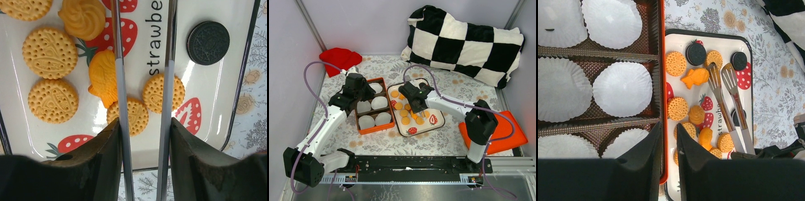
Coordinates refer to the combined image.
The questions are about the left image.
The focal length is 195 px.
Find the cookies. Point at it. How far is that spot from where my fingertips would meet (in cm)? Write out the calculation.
Where the fingertips would meet: pixel (145, 121), depth ~ 14.9 cm
Cookies: pixel (50, 53), depth ~ 17.8 cm
Ahead = object depth - fingertip depth = 17.8 - 14.9 = 2.9 cm
Right of the fingertips ~ -8.9 cm
Down from the fingertips ~ -5.9 cm
Total distance = sqrt(ahead**2 + right**2 + down**2) = sqrt(2.9**2 + (-8.9)**2 + (-5.9)**2) = 11.1 cm
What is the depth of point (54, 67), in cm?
18.4
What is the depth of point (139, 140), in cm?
24.5
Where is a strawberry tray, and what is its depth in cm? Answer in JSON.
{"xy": [206, 91], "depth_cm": 23.9}
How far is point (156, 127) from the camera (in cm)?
24.5
